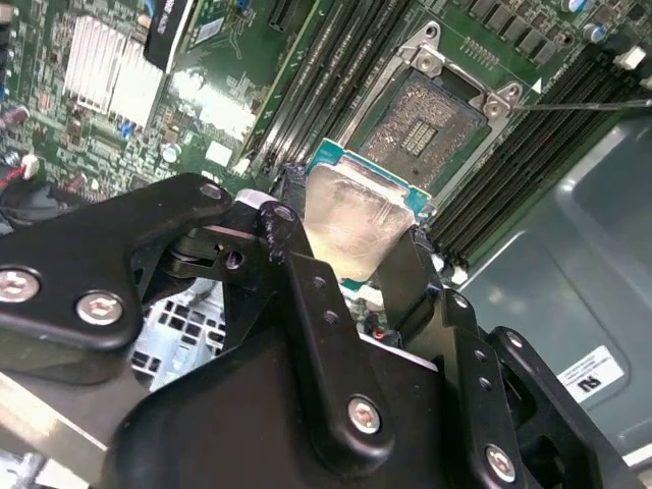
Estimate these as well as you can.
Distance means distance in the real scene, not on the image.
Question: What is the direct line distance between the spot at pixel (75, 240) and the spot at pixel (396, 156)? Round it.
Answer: about 19 centimetres

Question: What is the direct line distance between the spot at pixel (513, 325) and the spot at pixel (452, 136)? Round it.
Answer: about 11 centimetres

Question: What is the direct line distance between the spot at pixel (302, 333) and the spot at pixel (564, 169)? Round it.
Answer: about 23 centimetres

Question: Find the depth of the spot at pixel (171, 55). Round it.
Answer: about 15 centimetres

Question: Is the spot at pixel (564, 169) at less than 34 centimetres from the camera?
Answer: yes

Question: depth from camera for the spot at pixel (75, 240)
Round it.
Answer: about 7 centimetres

